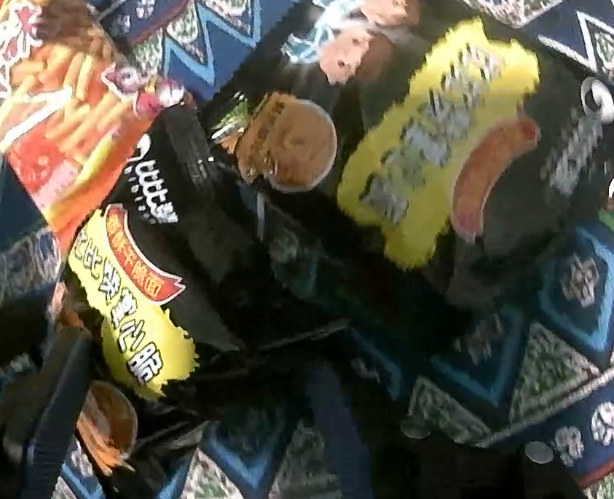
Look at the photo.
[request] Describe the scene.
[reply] Several snack packets lie on a blue cloth with a geometric triangle pattern. Two are black with yellow patches and Chinese lettering, and an orange-red one sits in the upper left corner. Dark gripper parts are visible along the bottom of the view.
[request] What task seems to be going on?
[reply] The gripper seems to be reaching for or handling a snack packet.
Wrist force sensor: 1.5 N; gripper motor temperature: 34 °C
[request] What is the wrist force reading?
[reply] 1.5 N
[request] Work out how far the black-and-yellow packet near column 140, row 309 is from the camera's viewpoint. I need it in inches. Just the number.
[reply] 3.9
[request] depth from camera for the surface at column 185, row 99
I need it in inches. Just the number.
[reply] 5.4
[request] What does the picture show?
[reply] A close view of shiny snack packets on a patterned blue cloth, with dark gripper parts at the lower edge.
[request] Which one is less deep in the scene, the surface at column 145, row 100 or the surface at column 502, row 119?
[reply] surface at column 502, row 119
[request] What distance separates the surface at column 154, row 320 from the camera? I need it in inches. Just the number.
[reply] 3.8
